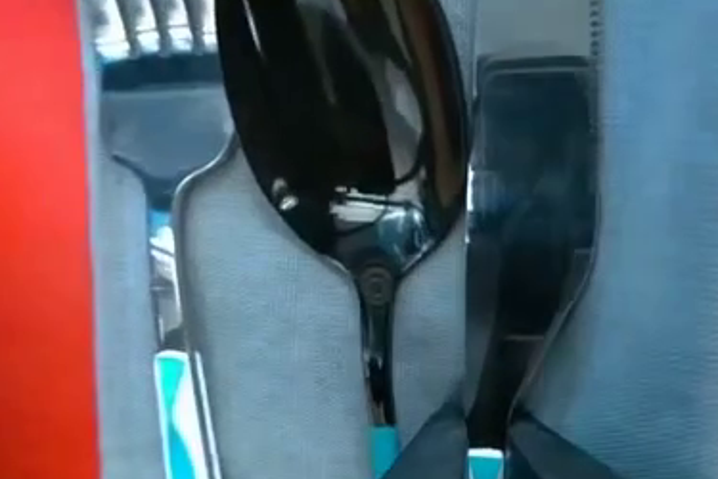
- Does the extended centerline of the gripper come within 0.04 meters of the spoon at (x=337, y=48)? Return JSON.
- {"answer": false}
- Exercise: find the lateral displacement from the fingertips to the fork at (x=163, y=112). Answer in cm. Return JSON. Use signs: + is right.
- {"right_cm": -5.5}
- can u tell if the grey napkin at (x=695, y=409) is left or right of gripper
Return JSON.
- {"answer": "right"}
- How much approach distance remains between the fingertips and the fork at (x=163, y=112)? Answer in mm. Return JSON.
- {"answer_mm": 13}
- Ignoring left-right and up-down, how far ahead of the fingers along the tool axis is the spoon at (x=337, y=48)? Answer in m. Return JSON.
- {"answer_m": 0.007}
